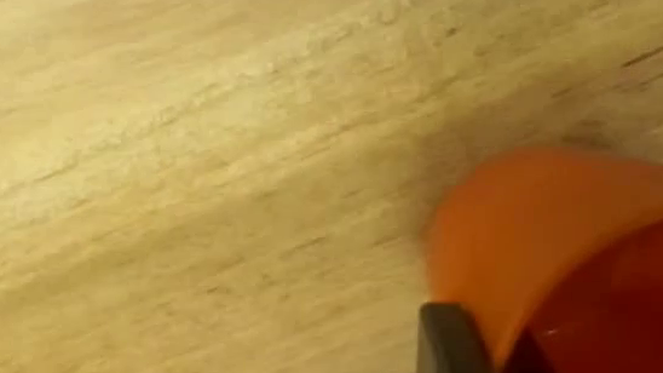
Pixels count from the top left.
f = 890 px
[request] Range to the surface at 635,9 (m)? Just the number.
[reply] 0.222
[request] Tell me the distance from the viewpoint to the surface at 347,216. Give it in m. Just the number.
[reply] 0.239
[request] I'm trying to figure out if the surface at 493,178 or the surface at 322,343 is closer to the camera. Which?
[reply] surface at 493,178
